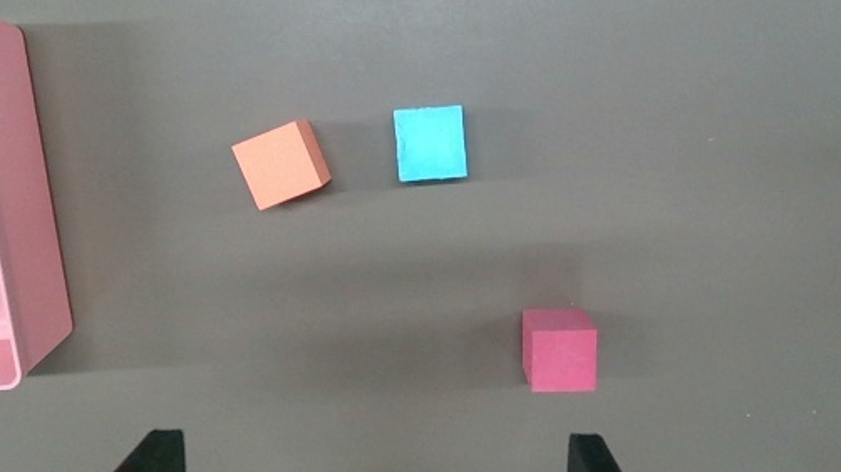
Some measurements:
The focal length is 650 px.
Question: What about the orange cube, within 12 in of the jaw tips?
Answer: no

